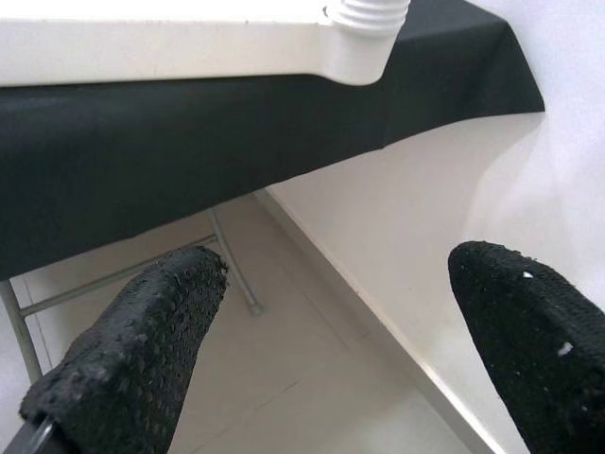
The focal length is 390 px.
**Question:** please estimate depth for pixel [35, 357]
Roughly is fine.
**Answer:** 748 millimeters.

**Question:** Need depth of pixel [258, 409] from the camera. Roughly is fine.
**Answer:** 804 millimeters.

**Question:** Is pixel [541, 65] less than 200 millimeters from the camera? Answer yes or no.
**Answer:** No.

